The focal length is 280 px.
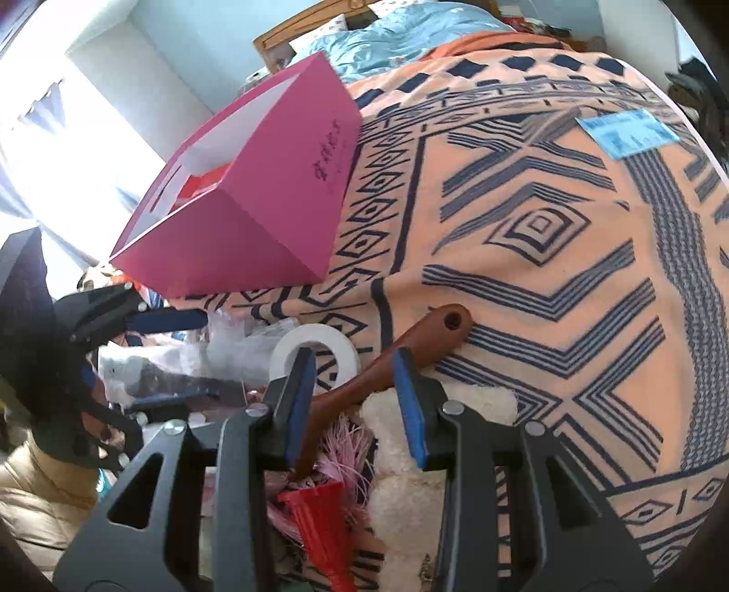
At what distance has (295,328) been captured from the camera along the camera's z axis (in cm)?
18.1

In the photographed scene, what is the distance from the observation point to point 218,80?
1923 millimetres

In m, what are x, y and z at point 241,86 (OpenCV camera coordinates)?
(-1.046, -1.876, 1.995)

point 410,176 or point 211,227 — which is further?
point 410,176

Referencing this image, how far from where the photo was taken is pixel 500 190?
17.2 cm

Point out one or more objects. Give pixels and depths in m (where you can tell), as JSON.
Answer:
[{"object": "patterned bedspread", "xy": [547, 228], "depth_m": 0.133}, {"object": "pink box", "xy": [255, 201], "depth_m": 0.152}, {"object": "blue paper slip", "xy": [627, 130]}]

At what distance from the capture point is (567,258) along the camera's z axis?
0.418ft

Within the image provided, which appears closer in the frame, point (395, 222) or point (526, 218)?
point (526, 218)

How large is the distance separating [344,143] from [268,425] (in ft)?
0.862

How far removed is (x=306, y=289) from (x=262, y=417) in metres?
0.151

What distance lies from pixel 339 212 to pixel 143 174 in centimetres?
276.8

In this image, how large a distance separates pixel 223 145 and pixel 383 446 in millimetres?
446

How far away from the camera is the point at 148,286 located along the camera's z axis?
305 mm

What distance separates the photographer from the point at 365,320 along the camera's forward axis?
0.578 feet

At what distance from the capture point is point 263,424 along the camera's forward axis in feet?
0.220

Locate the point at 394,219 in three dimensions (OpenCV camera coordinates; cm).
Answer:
(3.1, -5.0, 20.6)

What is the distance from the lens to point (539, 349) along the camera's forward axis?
11.9 cm
